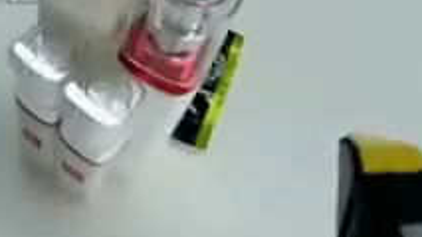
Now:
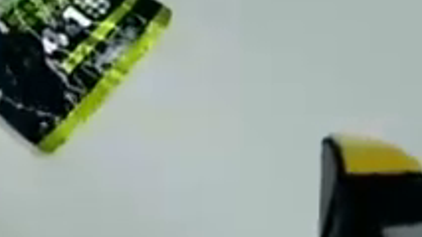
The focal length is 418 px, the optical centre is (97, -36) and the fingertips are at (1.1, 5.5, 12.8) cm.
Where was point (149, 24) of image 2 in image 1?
[230, 53]
